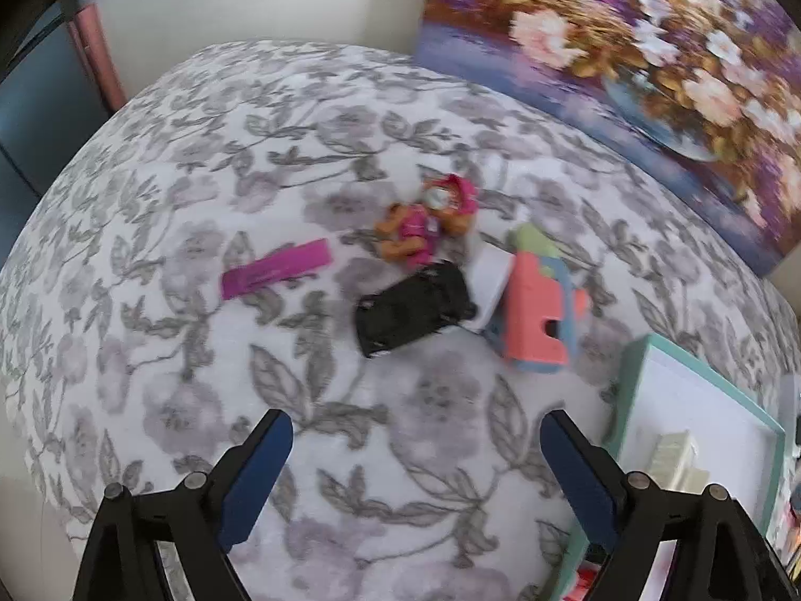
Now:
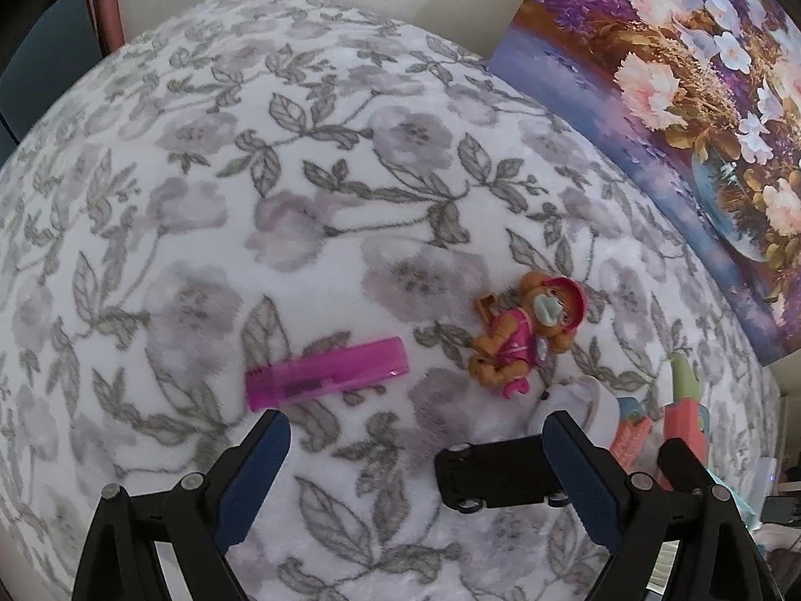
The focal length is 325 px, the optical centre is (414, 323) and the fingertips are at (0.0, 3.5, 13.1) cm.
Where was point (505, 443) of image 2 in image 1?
[396, 286]
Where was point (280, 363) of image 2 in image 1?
[245, 266]
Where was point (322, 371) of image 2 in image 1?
[271, 265]
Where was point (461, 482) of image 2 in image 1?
[369, 327]
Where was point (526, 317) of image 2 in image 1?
[420, 207]
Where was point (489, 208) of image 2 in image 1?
[403, 154]
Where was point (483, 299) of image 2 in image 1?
[391, 207]
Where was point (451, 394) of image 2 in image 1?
[369, 274]
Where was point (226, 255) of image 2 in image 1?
[216, 213]
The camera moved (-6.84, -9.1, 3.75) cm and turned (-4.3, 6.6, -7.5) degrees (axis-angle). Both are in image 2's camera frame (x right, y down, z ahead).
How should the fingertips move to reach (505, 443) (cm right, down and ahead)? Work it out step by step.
Same point in image 1: (396, 286)
Lens distortion: small
Corrected for the turn = (396, 286) rotated by (4.3, -6.6, 7.5) degrees = (364, 256)
Shift in y = 256 − 443 = -187 px
Pixels from centre = 256 − 323 = -67 px
Depth = (focal length × move down − pixels from centre × move ahead) ÷ shift = (325 × (-9.1) − (-67) × 3.75) ÷ (-187) = (-2957.5 − (-251.25)) ÷ (-187) = -2706.25 ÷ (-187) = 14.5 cm
Right of the camera ≈ 4.4 cm
Down from the camera ≈ 5.8 cm
Offset = (right, down, depth) − fingertips = (4.4, 5.8, 14.5) − (0.0, 3.5, 13.1) = (4.4, 2.3, 1.4) cm
Between the fingers? no
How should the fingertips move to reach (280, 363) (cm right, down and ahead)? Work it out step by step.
Same point in image 1: (245, 266)
Lens distortion: too large to triangulate
Depth ≈ 15.2 cm
Right of the camera ≈ -6.7 cm
Down from the camera ≈ 2.0 cm
Offset = (right, down, depth) − fingertips = (-6.7, 2.0, 15.2) − (0.0, 3.5, 13.1) = (-6.7, -1.5, 2.1) cm
Between the fingers? no
